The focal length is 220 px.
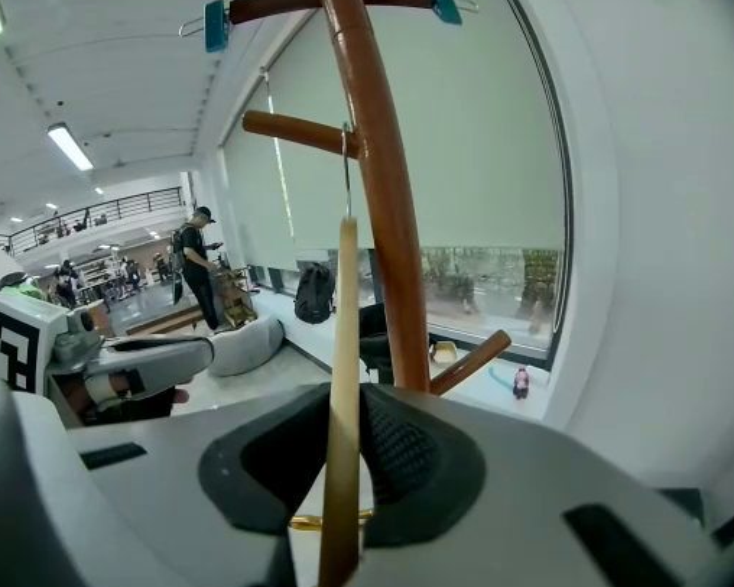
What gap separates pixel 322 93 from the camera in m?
0.97

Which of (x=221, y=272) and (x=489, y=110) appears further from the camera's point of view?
(x=221, y=272)

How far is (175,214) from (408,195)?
660.3cm

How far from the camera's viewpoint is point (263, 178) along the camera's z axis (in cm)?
175.6

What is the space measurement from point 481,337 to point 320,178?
132.7 cm

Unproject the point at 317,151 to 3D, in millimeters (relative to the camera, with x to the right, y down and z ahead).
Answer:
(-299, -892, 1181)

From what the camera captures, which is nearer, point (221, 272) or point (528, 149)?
point (528, 149)

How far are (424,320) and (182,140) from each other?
4.26 meters

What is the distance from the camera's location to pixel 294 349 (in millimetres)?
2014

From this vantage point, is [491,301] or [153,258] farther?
[153,258]

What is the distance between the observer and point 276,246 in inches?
77.76

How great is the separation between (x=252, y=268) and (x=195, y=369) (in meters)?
3.19

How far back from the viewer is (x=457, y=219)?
81.3 centimetres

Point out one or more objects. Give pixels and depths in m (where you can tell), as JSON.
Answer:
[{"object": "hanger", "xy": [341, 333]}, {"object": "thin wire hook", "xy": [347, 185]}, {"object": "teal clip", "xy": [216, 23]}, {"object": "coat stand", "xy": [377, 206], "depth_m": 0.138}]

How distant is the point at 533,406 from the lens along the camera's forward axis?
0.74 m

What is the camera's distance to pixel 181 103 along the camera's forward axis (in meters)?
1.45

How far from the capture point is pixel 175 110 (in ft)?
4.99

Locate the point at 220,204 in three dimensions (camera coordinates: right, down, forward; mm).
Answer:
(-2115, -1282, 2596)
